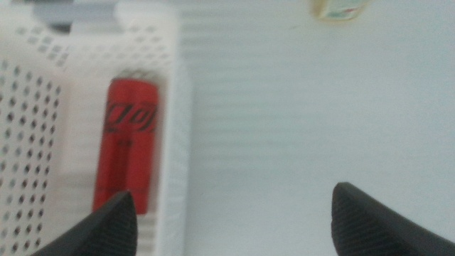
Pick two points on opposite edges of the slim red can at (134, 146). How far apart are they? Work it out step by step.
Actual size ≈ 5.2 cm
Edges: (101, 142), (153, 149)
Size in the image = √((153 − 101)² + (149 − 142)²) = 52 px
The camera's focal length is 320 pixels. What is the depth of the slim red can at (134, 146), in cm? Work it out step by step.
Depth = focal length × actual size / size in the image = 320 × 5.2 / 52 = 32.0 cm
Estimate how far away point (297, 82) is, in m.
0.400
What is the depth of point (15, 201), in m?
0.322
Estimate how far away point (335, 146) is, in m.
0.377
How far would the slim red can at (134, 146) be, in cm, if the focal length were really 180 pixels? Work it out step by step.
Depth = focal length × actual size / size in the image = 180 × 5.2 / 52 = 18.0 cm
